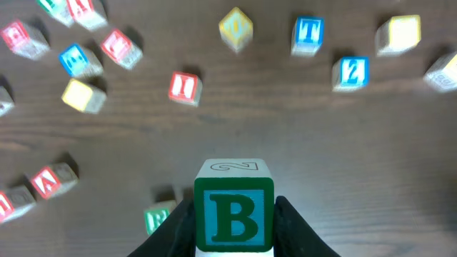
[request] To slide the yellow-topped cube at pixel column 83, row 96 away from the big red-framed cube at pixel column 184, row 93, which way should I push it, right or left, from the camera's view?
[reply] left
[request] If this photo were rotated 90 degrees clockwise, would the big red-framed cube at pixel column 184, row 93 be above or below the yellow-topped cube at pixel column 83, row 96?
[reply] below
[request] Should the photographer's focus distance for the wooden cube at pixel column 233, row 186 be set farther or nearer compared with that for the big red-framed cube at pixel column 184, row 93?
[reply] nearer
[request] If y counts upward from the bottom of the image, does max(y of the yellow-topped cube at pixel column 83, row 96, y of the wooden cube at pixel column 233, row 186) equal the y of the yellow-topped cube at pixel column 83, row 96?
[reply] yes
